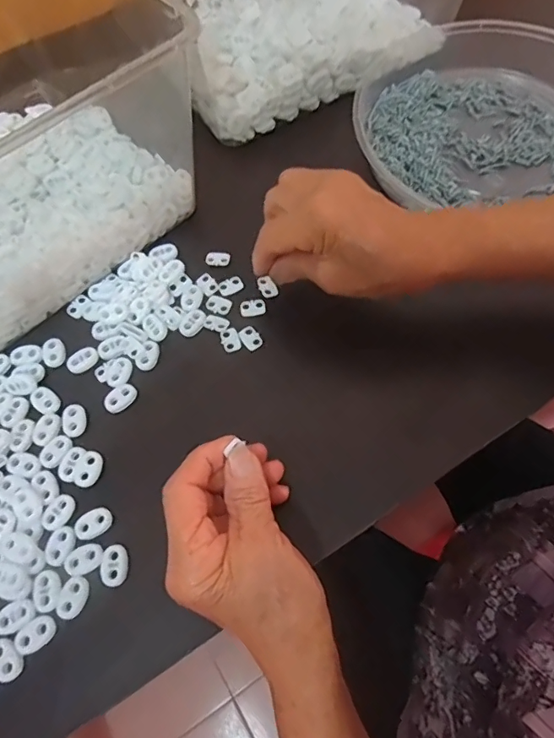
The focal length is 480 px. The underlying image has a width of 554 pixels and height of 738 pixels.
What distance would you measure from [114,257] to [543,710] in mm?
390

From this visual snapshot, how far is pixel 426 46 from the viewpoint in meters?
0.469

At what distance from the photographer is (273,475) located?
28.3 centimetres

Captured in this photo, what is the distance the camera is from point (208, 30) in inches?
17.49

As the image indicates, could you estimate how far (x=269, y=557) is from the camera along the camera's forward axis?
22.9 cm

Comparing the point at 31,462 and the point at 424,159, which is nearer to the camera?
the point at 31,462

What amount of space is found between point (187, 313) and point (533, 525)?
1.000ft

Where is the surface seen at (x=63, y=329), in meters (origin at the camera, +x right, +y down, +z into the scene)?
(-0.159, -0.029, 0.357)

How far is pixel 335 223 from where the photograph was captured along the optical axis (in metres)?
0.270

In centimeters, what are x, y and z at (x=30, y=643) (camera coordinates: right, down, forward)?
(-13.8, 15.4, 26.8)

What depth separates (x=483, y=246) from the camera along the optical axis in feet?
0.894

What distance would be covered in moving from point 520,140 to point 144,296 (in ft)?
1.145

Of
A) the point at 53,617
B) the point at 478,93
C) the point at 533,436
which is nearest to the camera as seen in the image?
the point at 53,617

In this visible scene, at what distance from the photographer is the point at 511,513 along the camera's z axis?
40.2cm

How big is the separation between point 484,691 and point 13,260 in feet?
1.418

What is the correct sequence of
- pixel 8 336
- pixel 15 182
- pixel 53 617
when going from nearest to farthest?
pixel 53 617 < pixel 8 336 < pixel 15 182

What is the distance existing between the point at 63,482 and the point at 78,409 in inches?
1.96

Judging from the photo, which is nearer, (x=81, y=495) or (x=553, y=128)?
(x=81, y=495)

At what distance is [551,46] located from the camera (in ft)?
1.430

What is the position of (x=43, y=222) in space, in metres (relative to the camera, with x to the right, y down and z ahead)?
(-0.183, -0.115, 0.375)

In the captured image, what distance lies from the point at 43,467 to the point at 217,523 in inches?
5.13

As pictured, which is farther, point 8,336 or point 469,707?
point 8,336

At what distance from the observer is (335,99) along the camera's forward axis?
457mm
